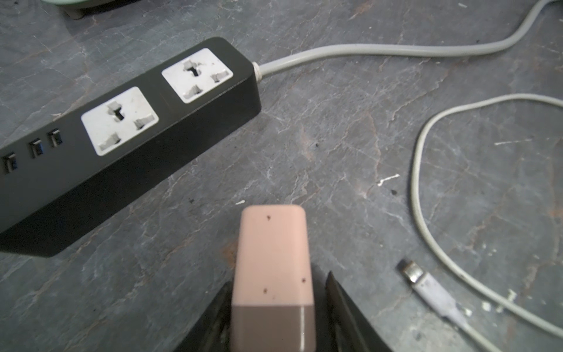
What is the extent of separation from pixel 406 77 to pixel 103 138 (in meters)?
0.209

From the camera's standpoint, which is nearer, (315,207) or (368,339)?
(368,339)

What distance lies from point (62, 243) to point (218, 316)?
0.345ft

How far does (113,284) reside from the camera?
0.104 metres

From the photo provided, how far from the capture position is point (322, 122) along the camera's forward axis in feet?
0.464

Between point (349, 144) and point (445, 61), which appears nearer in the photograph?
point (349, 144)

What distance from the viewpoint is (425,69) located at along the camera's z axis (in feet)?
0.520

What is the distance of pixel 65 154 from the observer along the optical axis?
3.98 inches

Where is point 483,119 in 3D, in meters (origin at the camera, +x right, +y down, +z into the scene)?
(0.142, -0.038, 0.137)

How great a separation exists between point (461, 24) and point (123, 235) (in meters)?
0.311

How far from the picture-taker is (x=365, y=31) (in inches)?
7.16

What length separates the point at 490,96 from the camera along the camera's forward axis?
144 mm

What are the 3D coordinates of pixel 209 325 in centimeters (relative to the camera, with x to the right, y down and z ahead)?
(-2.3, 4.6, 6.6)

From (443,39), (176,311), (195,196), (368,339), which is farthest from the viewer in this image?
(443,39)

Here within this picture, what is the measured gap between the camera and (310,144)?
13.4cm

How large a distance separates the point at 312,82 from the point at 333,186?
0.085 meters

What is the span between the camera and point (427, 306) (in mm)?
94
